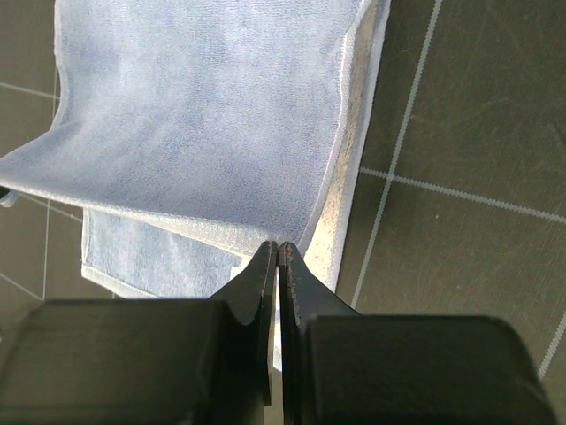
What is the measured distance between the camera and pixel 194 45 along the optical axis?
9.33 inches

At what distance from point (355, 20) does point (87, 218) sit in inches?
11.19

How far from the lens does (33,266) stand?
377 millimetres

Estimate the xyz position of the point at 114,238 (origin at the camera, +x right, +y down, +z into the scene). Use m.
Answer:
(-0.154, 0.024, 0.312)

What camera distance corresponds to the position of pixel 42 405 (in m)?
0.03

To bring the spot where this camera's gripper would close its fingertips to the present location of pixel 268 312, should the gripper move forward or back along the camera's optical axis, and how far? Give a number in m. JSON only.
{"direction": "back", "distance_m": 0.074}

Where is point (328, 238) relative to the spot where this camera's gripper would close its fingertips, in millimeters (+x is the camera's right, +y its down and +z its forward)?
(31, -1, 73)

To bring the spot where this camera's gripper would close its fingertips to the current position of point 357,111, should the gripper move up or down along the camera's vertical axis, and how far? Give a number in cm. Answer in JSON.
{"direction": "up", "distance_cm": 7.7}

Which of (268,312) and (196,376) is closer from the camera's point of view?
(196,376)

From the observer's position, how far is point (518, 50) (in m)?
0.17

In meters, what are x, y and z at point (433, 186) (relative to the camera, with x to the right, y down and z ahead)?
(0.084, -0.014, 0.194)

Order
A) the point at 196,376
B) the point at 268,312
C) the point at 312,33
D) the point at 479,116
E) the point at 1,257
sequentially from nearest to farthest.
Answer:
1. the point at 196,376
2. the point at 268,312
3. the point at 479,116
4. the point at 312,33
5. the point at 1,257

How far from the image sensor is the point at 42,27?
0.32 metres

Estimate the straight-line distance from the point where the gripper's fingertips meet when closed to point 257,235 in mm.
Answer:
23

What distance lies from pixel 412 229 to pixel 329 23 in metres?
0.13

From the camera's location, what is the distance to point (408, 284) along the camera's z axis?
207 mm

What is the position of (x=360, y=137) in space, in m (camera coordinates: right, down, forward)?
(0.045, -0.044, 0.207)

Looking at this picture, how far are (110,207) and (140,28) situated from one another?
138 millimetres

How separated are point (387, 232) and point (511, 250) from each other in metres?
0.06

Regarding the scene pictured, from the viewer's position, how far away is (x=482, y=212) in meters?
0.18

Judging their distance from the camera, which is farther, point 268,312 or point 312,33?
point 312,33

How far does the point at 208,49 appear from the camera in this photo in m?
0.23

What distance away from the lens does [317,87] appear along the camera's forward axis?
0.663 feet

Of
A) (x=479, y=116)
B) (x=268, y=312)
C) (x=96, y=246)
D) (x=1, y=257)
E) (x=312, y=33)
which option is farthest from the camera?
(x=1, y=257)

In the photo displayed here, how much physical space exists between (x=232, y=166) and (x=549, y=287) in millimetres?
190

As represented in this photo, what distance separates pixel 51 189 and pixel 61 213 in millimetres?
130
